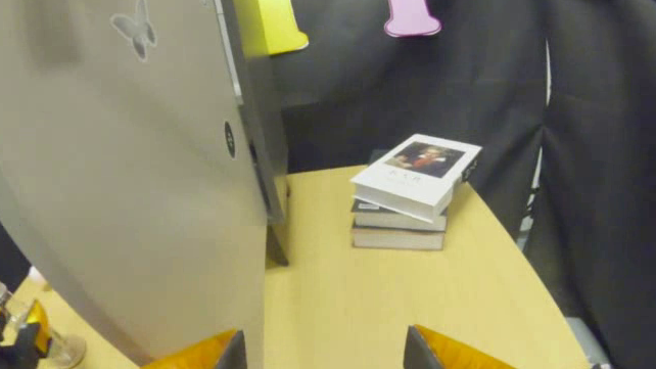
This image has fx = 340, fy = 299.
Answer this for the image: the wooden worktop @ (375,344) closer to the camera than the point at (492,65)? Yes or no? Yes
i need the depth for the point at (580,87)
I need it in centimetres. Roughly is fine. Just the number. 68
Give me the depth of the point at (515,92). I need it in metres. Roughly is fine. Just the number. 0.82
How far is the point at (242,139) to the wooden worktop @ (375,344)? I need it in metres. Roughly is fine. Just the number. 0.35
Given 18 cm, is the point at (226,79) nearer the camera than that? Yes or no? No
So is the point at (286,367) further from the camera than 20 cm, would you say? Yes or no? Yes
